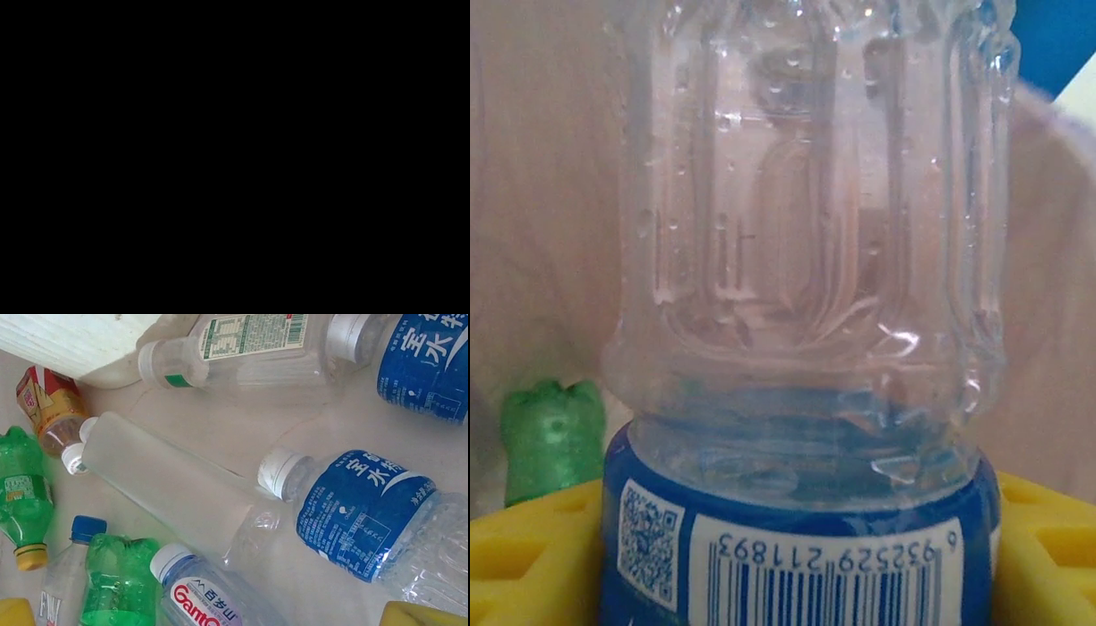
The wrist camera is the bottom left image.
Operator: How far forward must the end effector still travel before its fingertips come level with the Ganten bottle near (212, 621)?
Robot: 86 millimetres
